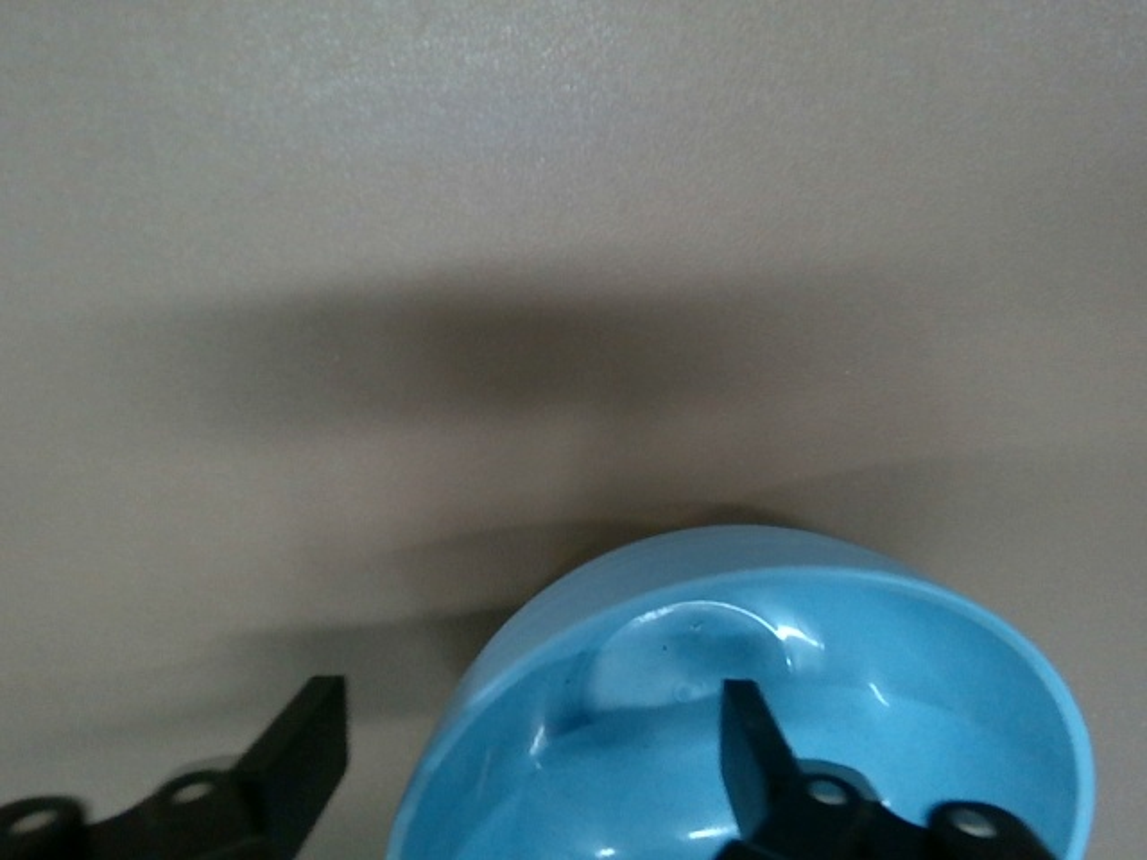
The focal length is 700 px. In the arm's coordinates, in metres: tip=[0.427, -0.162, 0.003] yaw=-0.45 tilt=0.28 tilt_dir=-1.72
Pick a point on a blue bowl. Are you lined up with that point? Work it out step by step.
Blue bowl: at (570, 751)
Going straight down, the gripper lands at: (535, 697)
Error right in the picture ≈ 0.009 m
Error up in the picture ≈ -0.018 m
Picture right, in the arm's axes = (cos(yaw), sin(yaw)) = (cos(-0.45), sin(-0.45)) = (0.900, -0.435)
Picture up, in the arm's axes = (-sin(yaw), cos(yaw)) = (0.435, 0.900)
Move = error right · picture right + error up · picture up = 0.009 · (0.900, -0.435) + (-0.018) · (0.435, 0.900) = (0.000, -0.020) m
New position = tip + move = (0.427, -0.162) + (0.000, -0.020) = (0.427, -0.182) m
Length of the move = √(0.000² + (-0.020)²) = 0.02000 m
Lined up (within 0.02 m)? 0.02000 ≥ 0.02, so no
